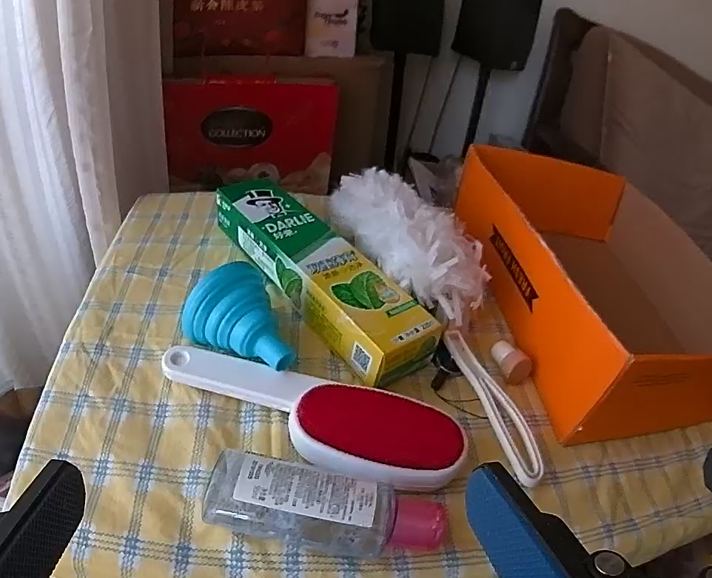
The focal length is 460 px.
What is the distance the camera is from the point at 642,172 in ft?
2.988

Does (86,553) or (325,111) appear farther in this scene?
(325,111)

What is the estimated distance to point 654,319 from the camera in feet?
1.426

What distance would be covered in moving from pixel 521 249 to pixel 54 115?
1.401 ft

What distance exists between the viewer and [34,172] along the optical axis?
1.193 feet

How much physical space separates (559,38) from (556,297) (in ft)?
3.553

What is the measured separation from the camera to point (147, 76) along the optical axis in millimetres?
503

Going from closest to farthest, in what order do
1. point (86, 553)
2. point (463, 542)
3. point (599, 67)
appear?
point (86, 553) → point (463, 542) → point (599, 67)

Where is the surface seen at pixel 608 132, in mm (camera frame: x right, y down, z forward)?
(618, -382, 935)

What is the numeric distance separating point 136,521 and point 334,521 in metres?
0.108

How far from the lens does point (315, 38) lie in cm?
73.8

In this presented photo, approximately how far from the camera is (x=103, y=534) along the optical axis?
0.618 feet

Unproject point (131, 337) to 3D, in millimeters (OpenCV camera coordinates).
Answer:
(-162, 33, 302)

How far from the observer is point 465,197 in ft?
1.488

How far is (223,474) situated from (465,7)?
3.500ft

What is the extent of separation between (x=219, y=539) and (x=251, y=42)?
725mm

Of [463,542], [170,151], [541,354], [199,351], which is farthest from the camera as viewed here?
[170,151]

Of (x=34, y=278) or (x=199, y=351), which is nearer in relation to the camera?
(x=199, y=351)

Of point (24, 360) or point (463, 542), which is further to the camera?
point (24, 360)

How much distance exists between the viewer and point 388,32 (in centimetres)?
80.3

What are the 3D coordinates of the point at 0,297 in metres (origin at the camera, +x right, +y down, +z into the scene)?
(-0.394, 0.000, 0.400)

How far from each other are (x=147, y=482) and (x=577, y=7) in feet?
4.556

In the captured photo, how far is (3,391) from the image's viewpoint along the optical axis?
396 millimetres
